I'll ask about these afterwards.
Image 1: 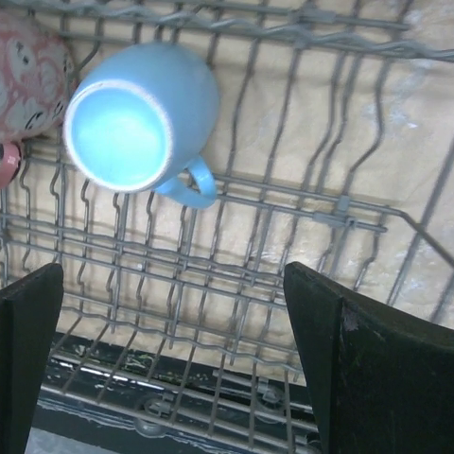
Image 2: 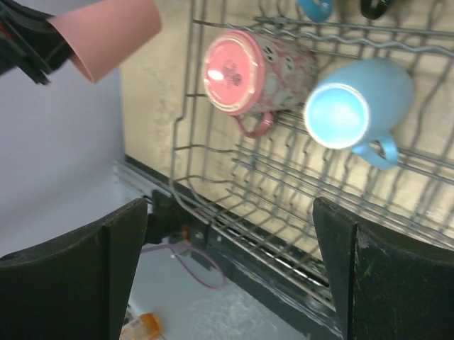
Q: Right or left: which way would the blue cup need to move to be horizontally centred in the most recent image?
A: Left.
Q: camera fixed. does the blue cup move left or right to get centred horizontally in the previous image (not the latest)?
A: Right.
